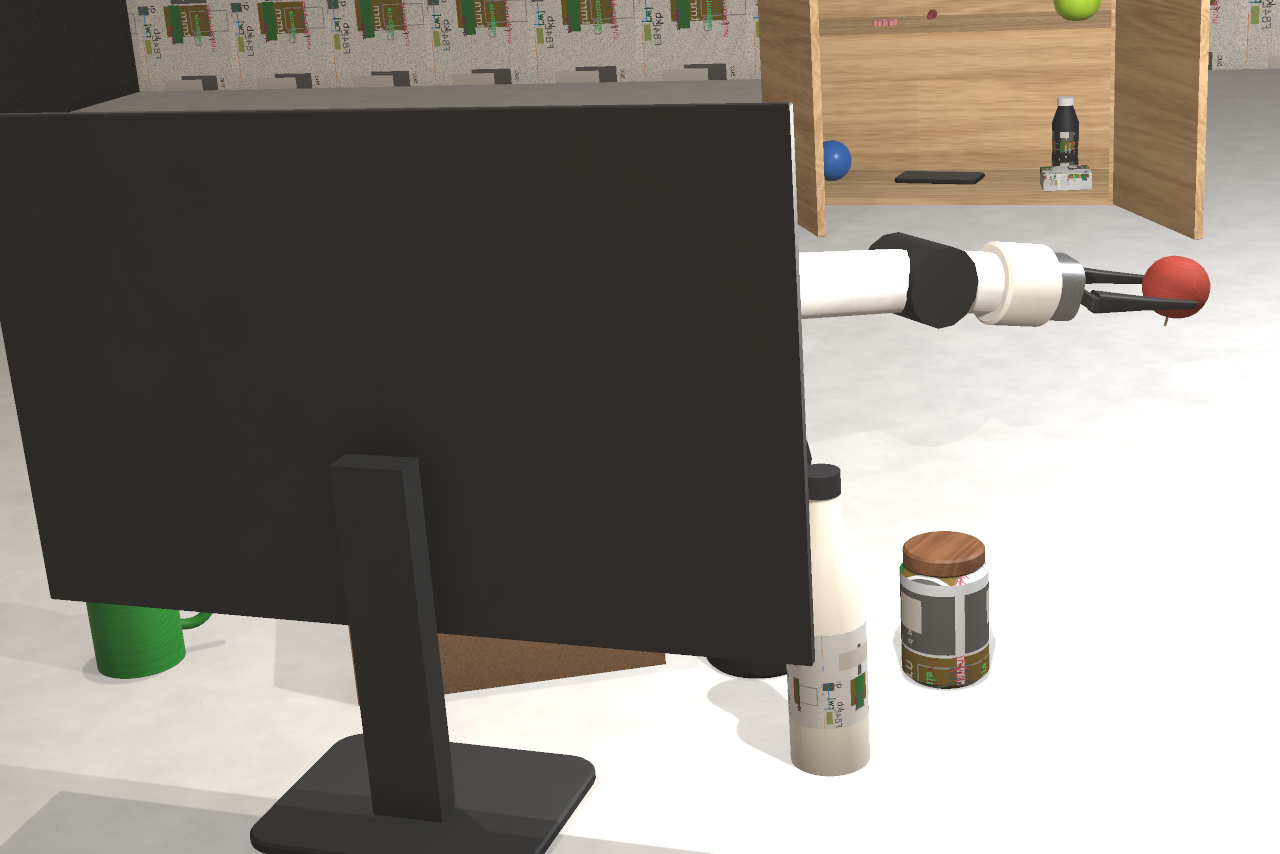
line length the bottle seen at column 840, row 647 to the monitor seen at column 419, row 405 (m)	0.35
the jar seen at column 944, row 609 ↔ the spot at pixel column 773, row 333 distance (m)	0.41
which farther the monitor seen at column 419, row 405 or the jar seen at column 944, row 609	jar
